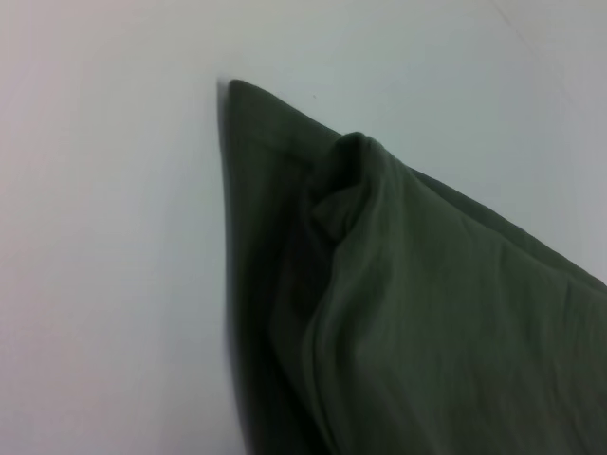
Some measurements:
Find the depth of the small ridge near (351, 146).
The depth at the small ridge near (351, 146) is 212 millimeters.
is pixel (338, 208) nearer to camera compared to pixel (357, 66)
Yes or no?
Yes
Where along the depth axis is pixel (122, 123), counting from the camera?
The photo places pixel (122, 123) at a depth of 172 millimeters.
